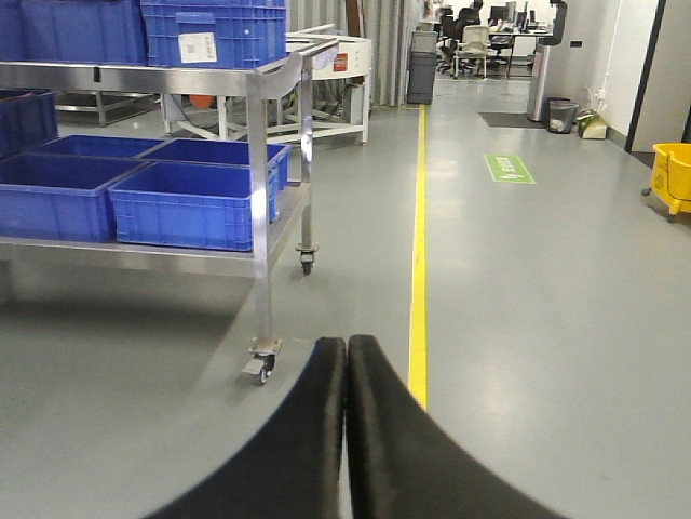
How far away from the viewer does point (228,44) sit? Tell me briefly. 4.7ft, roughly.
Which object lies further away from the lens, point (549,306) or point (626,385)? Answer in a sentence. The farther one is point (549,306).
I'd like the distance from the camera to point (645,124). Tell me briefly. Approximately 14.5ft.
